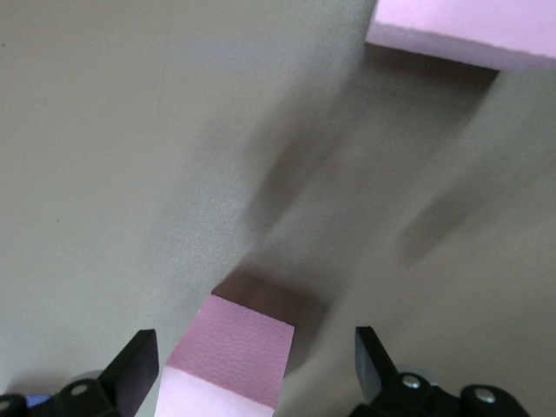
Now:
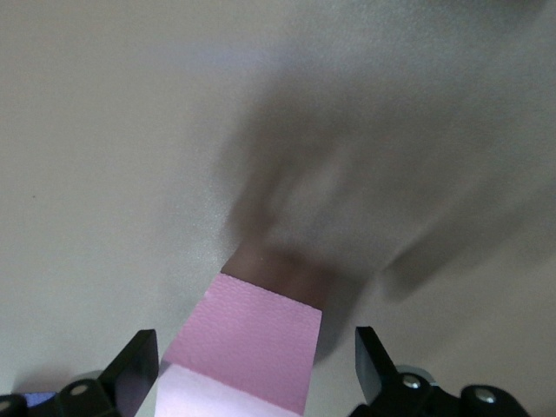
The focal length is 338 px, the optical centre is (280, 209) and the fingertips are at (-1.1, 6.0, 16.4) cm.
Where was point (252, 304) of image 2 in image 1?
[237, 320]
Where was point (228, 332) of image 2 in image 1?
[217, 343]
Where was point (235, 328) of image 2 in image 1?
[223, 340]
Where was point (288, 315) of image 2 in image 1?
[267, 330]
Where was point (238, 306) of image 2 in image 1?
[225, 322]
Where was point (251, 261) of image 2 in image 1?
[236, 286]
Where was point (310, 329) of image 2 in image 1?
[284, 342]
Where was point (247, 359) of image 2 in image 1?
[235, 367]
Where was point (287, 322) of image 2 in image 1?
[266, 336]
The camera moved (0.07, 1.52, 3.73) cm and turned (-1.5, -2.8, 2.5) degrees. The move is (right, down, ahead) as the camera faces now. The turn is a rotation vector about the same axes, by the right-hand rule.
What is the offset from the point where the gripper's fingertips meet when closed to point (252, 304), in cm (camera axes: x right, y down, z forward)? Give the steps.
In image 1: (237, 320)
Lens distortion: small
Without the rotation = (237, 320) rotated by (1.5, 2.8, -2.5) degrees = (259, 311)
Parallax in x = 259 - 252 = 7 px, too small to triangulate
Estimated depth ≈ 16.7 cm
Right of the camera = (x - centre x) × depth / focal length = (252 - 280) × 16.7 / 338 = -1.4 cm
Down from the camera = (y - centre y) × depth / focal length = (304 - 209) × 16.7 / 338 = 4.7 cm
From the fingertips = (right, down, depth) - fingertips = (-1.4, 4.7, 16.7) - (-1.1, 6.0, 16.4) = (-0.3, -1.3, 0.3) cm
If I closed now, would that point be between the fingertips? maybe
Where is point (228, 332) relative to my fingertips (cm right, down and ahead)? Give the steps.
In image 1: (217, 343)
Lens distortion: small, but the point shifts too little to triangulate reliably
Estimated depth ≈ 14.7 cm
Right of the camera = (x - centre x) × depth / focal length = (228 - 280) × 14.7 / 338 = -2.3 cm
Down from the camera = (y - centre y) × depth / focal length = (332 - 209) × 14.7 / 338 = 5.3 cm
From the fingertips = (right, down, depth) - fingertips = (-2.3, 5.3, 14.7) - (-1.1, 6.0, 16.4) = (-1.2, -0.7, -1.7) cm
If I closed now, would that point be between the fingertips? yes
